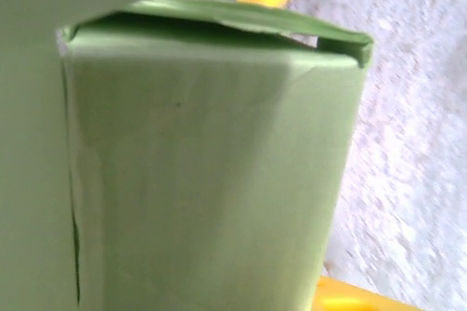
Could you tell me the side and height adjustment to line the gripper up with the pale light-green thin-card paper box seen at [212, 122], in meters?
right 0.003 m / up 0.054 m
